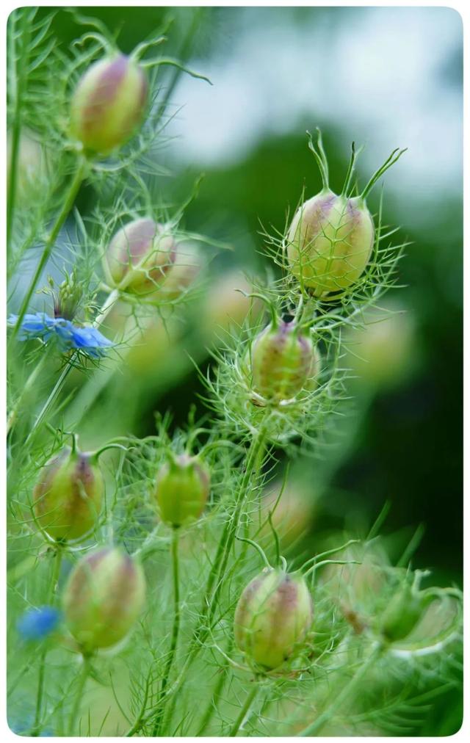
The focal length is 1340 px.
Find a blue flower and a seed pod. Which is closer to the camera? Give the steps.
Blue flower: pixel (62, 333), depth ≈ 38.4 cm
Seed pod: pixel (273, 617), depth ≈ 34.7 cm
Depths: 34.7 < 38.4
Closer to the camera: seed pod
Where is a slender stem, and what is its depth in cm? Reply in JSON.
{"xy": [216, 572], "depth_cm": 37.7}
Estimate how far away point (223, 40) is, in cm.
48.5
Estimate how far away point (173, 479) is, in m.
0.343
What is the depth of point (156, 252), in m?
0.393
